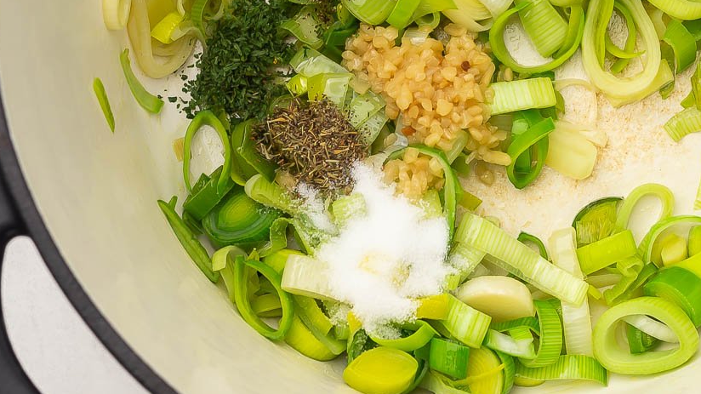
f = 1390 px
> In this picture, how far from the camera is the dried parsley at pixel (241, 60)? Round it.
38 centimetres.
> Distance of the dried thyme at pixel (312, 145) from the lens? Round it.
38 centimetres.
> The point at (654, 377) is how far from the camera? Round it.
38 centimetres.
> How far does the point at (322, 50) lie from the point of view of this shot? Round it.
39 centimetres.
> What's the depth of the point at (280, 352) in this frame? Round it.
38 centimetres.
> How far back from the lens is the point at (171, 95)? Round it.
40 centimetres.
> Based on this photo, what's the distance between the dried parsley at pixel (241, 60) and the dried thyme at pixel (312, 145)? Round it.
3 centimetres.
